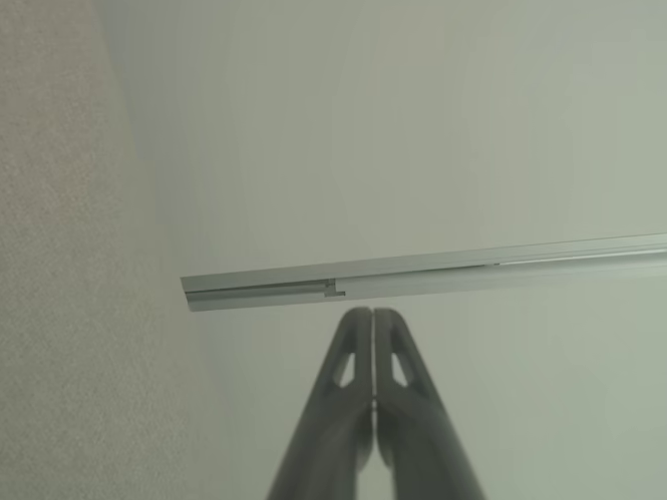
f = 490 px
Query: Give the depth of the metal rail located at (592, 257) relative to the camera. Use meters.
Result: 0.752 meters
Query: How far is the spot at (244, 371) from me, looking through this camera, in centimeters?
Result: 85.8 centimeters
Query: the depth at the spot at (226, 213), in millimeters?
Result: 745 millimeters
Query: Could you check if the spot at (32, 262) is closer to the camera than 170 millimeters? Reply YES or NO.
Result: NO
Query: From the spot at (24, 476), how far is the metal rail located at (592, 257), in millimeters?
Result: 774 millimeters
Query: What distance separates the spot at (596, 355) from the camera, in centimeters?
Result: 82.4 centimeters
